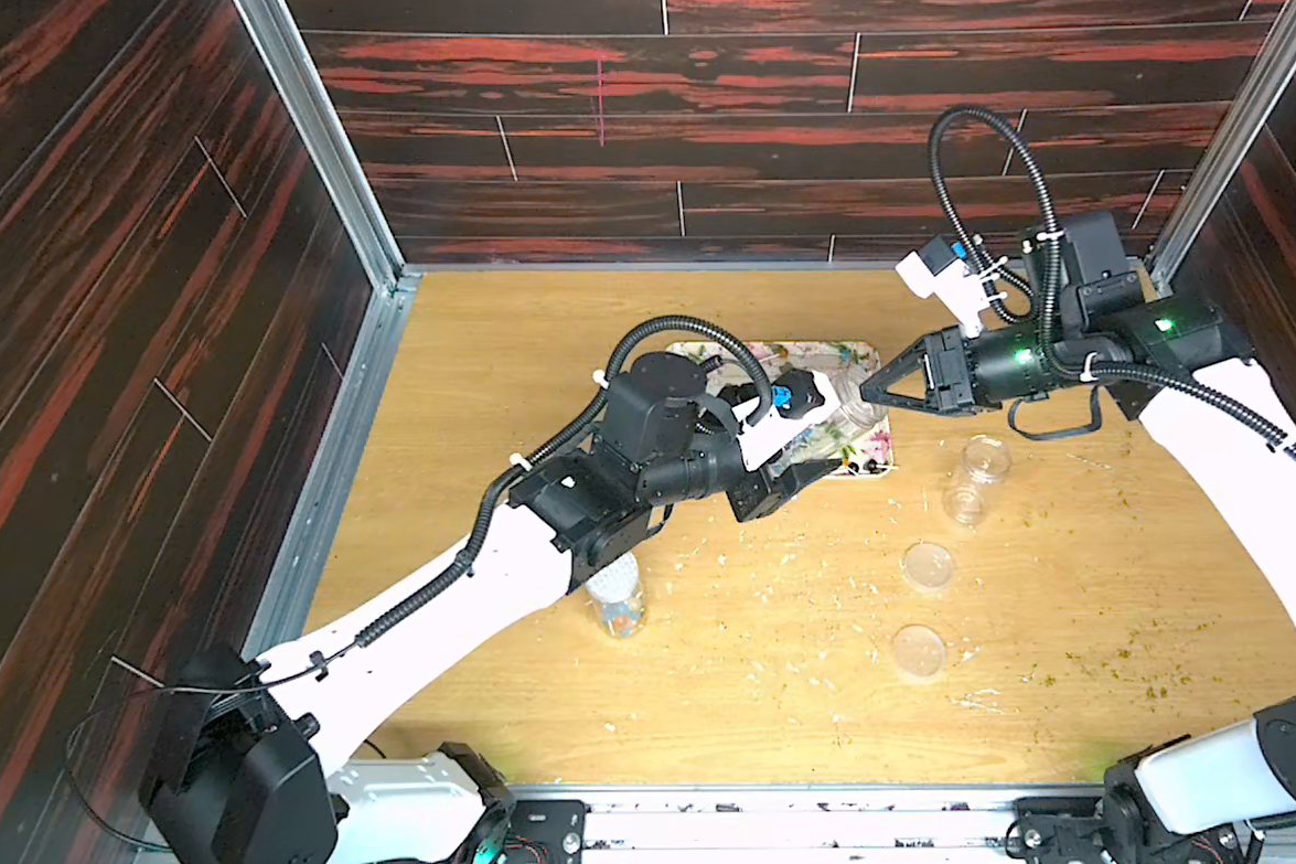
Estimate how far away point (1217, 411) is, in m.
0.478
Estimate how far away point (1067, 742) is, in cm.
81.5
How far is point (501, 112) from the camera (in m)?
1.026
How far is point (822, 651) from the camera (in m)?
0.869
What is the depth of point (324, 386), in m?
1.091
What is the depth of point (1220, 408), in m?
0.480
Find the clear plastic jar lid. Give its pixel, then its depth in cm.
(930, 568), 92.4 cm
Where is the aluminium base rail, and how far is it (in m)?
(704, 861), 0.750 m
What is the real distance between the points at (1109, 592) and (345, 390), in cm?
101.8
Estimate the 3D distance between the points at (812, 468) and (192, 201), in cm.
68.0
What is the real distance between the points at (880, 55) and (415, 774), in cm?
86.2
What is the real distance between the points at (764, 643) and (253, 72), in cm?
88.3
